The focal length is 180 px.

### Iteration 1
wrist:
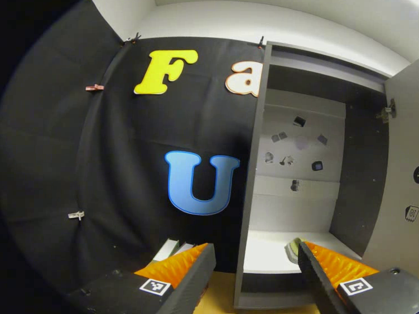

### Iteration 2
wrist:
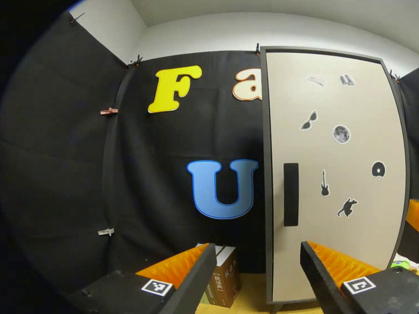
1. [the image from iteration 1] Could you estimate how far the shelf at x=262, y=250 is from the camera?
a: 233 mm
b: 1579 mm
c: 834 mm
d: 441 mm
d
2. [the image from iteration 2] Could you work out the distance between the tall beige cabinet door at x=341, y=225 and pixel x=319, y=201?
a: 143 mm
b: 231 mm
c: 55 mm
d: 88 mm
d
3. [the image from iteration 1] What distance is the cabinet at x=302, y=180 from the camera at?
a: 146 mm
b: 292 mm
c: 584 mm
c
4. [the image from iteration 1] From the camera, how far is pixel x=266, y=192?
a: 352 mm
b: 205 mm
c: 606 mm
c
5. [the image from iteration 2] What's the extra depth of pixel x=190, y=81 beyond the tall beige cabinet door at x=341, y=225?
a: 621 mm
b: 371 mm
a
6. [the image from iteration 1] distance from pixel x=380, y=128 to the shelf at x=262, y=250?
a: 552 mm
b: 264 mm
a
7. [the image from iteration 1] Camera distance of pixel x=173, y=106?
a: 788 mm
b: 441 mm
a
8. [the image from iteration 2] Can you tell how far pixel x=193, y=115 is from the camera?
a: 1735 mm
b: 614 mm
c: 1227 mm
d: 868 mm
d
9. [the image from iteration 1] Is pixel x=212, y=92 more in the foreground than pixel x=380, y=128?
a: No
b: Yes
a
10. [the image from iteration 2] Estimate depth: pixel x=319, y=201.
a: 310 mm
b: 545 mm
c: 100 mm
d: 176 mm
a
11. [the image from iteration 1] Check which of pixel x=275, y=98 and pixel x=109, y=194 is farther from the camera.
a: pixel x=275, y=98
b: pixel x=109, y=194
b
